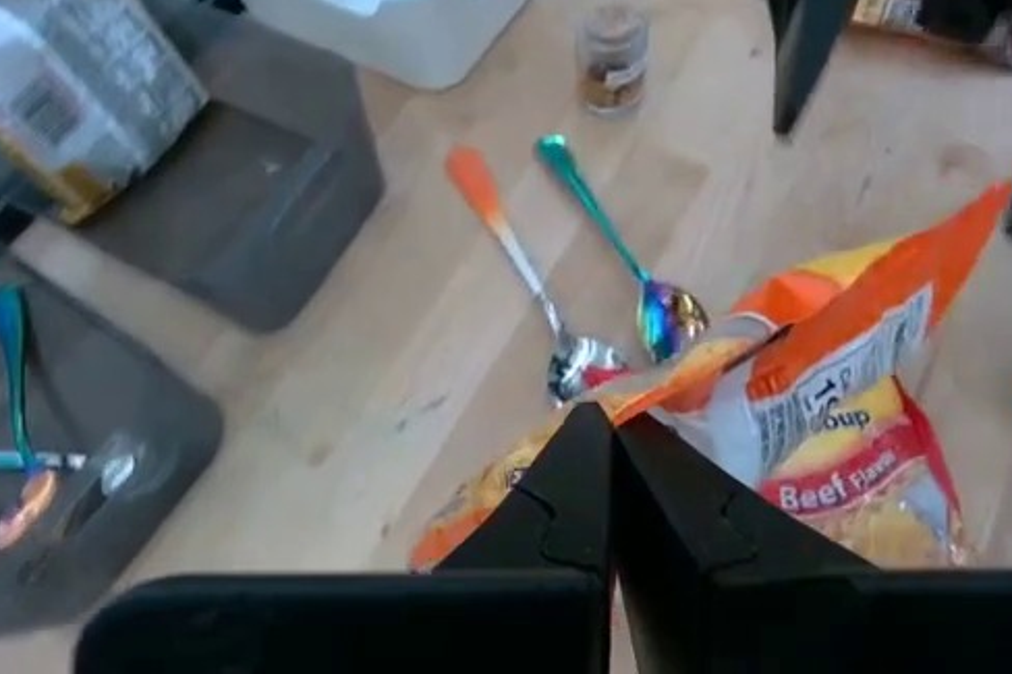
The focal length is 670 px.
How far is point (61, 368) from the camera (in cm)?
36.0
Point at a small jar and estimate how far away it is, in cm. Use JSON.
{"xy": [610, 40], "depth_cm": 35.8}
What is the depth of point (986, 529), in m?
0.289
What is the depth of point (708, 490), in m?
0.074
